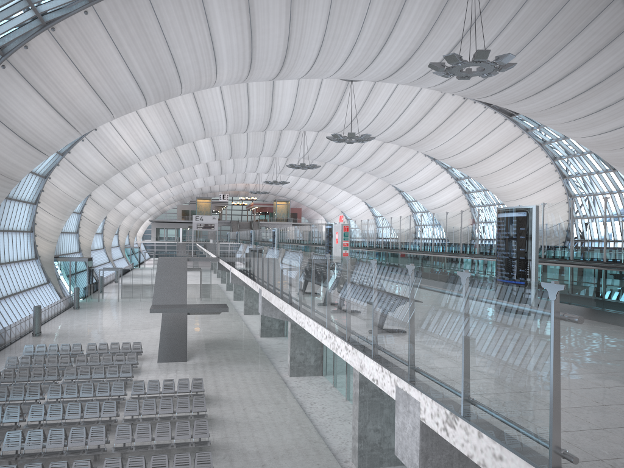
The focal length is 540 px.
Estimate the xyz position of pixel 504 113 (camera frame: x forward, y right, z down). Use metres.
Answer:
(47.54, 16.91, -10.59)

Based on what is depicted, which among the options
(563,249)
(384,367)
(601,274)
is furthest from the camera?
(563,249)

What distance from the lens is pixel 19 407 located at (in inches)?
666

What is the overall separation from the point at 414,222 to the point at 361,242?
6.17m

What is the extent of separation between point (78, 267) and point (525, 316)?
172 feet

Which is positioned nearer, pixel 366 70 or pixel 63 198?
pixel 366 70

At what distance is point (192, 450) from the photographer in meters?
15.8

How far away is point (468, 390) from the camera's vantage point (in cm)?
384

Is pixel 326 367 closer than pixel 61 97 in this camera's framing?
Yes

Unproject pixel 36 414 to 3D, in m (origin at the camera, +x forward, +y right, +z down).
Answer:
(16.91, -8.61, 5.64)

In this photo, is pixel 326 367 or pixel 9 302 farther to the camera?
pixel 9 302

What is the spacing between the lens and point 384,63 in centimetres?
3291

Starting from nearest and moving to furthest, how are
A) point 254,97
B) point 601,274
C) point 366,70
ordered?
point 601,274 < point 366,70 < point 254,97

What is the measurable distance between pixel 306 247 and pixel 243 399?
458 inches

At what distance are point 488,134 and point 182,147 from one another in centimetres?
3340

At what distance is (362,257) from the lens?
824 inches

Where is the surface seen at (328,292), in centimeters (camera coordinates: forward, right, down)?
(760, 24, 82)

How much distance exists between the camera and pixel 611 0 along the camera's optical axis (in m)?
28.0

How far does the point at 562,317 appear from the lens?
2.97 meters

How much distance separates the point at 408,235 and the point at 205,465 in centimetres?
1072

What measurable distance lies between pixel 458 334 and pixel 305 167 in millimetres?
58330

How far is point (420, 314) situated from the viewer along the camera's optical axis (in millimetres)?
4628

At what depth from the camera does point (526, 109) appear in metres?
38.7
